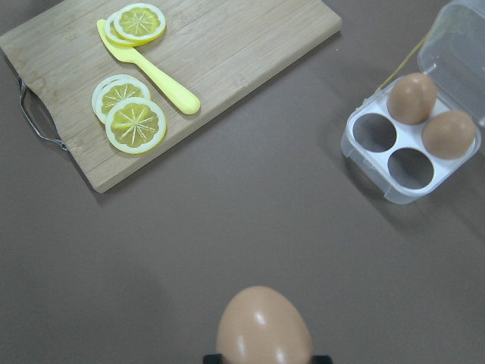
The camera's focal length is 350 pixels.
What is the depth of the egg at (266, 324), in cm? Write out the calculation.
True size ≈ 3.9 cm
Opposite edges: (219, 324), (305, 324)
Apparent size = 305 − 219 = 86 px
Distance from the camera = focal length × true size / apparent size = 350 × 3.9 / 86 = 15.9 cm
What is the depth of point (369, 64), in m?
0.409
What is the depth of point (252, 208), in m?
0.350
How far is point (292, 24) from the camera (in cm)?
41.3
